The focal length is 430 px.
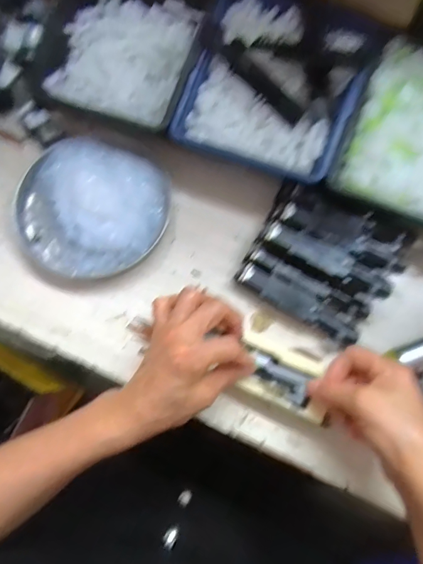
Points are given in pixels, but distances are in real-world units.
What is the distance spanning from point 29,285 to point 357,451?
0.329 meters

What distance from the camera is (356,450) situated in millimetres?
363

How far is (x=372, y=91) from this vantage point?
0.387m

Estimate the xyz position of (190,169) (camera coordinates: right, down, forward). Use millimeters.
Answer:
(-21, -113, 430)

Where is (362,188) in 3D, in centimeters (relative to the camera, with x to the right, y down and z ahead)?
(13.3, -8.2, 37.8)

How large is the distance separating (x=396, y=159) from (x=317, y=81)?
9.9cm

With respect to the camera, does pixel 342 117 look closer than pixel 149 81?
Yes

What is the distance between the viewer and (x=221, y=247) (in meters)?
0.418

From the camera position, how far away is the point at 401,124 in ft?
1.258

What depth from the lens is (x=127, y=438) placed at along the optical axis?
31.2cm

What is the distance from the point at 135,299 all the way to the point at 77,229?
87 millimetres

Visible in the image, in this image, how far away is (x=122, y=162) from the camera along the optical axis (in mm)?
412

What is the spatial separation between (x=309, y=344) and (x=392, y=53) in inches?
10.73

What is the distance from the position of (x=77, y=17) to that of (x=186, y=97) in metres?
0.146

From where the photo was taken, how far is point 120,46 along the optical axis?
0.429 m

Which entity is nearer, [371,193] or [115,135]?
[371,193]

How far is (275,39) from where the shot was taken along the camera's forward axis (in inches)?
15.26

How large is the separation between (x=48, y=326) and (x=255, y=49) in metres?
0.313

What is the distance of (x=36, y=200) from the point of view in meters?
0.422

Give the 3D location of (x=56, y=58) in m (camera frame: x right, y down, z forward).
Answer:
(-0.150, -0.218, 0.416)
